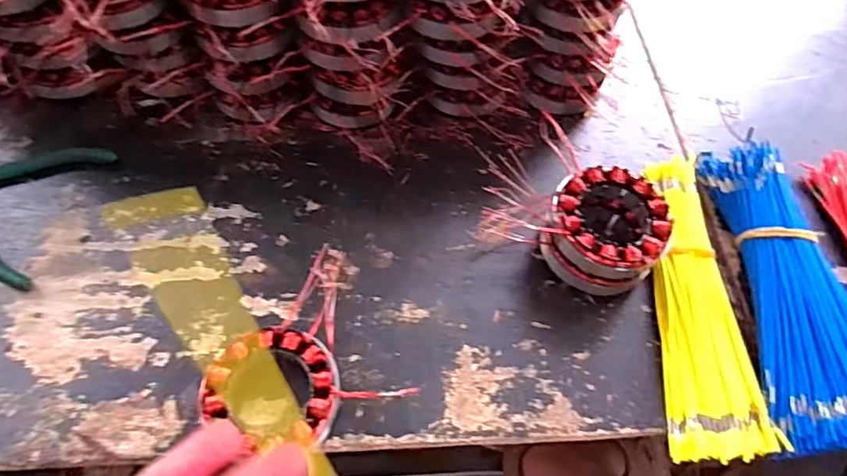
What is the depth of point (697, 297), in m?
0.422
